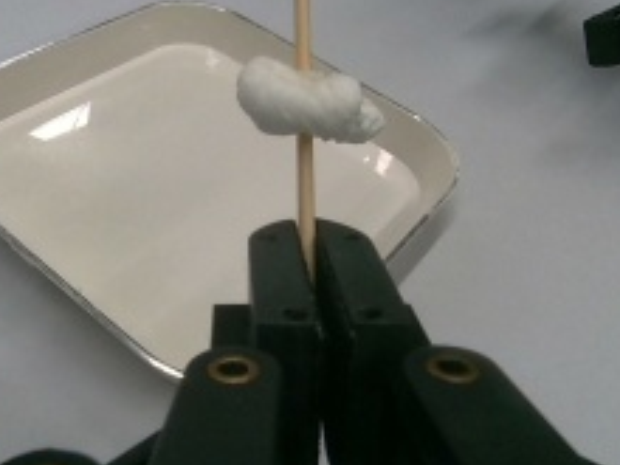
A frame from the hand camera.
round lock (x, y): no round lock in view
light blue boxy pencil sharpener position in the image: light blue boxy pencil sharpener not visible
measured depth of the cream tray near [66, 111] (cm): 22.6
